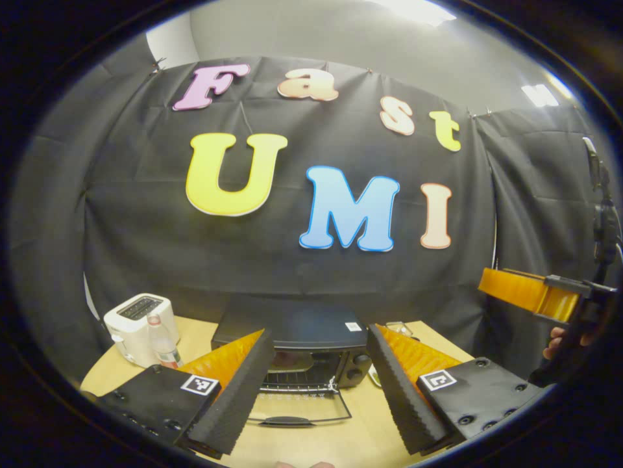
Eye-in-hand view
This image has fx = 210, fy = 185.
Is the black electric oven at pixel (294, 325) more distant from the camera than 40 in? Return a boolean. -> False
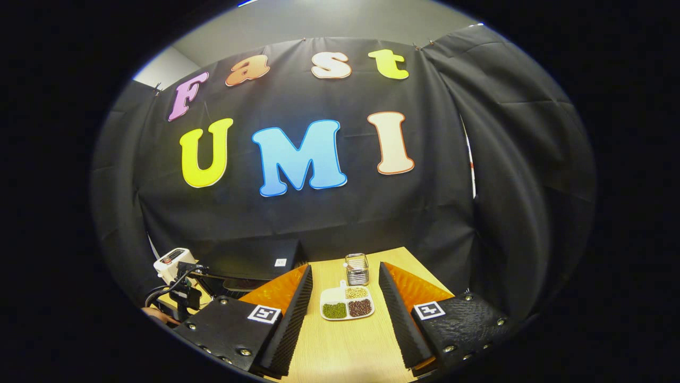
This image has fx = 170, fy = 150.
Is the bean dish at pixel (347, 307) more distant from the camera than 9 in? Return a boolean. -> True
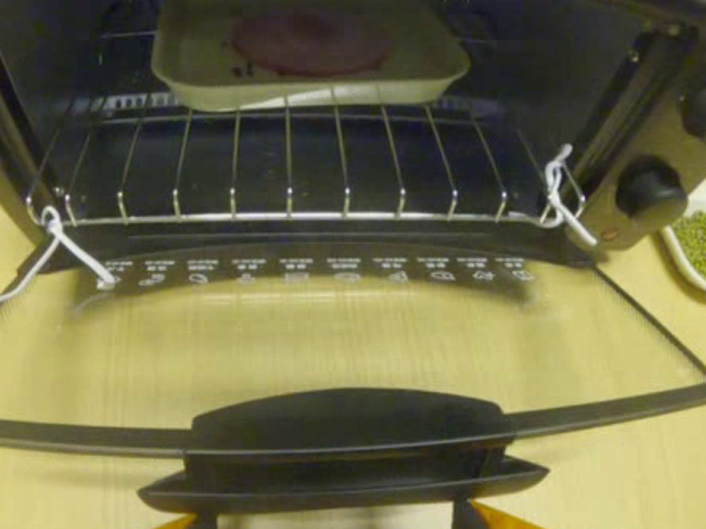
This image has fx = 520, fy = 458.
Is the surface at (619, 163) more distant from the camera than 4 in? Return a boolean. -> True
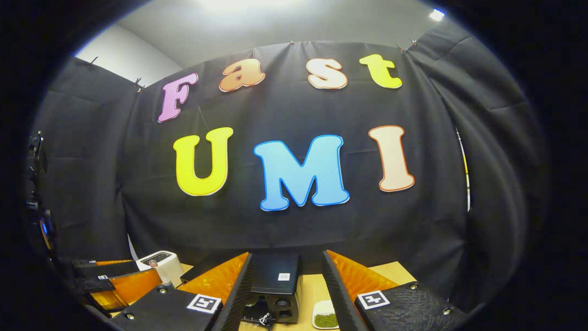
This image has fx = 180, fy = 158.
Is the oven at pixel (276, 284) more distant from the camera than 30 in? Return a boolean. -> False
